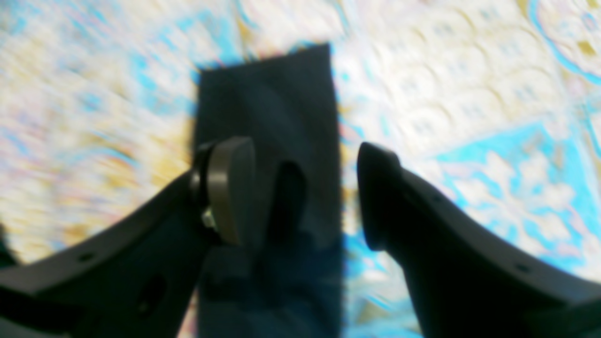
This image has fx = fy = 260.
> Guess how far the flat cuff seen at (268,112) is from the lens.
7.3 inches
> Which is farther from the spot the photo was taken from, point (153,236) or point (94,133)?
point (94,133)
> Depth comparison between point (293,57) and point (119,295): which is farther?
point (293,57)
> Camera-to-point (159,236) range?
2.6 inches
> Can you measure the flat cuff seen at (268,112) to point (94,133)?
6.2 inches
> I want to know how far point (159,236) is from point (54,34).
12.5 inches
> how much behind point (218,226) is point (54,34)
6.5 inches
